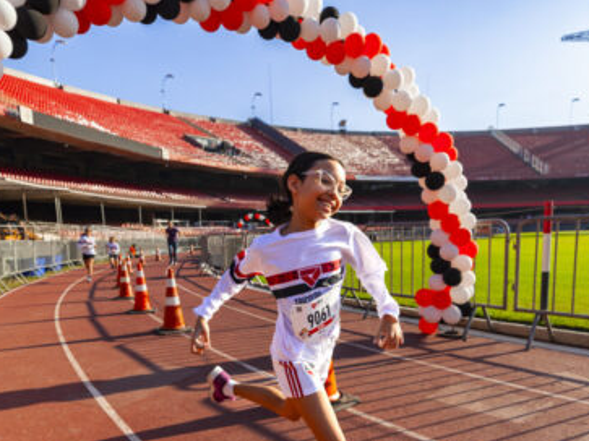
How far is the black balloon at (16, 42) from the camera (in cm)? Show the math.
Endpoints: (15, 29), (16, 59)
True size ≈ 35.4 cm
Apparent size = √((16 - 15)² + (59 - 29)²) = 30 px
Focal length ≈ 440 px
Depth = focal length · true size / apparent size = 440 · 35.4 / 30 = 519.2 cm
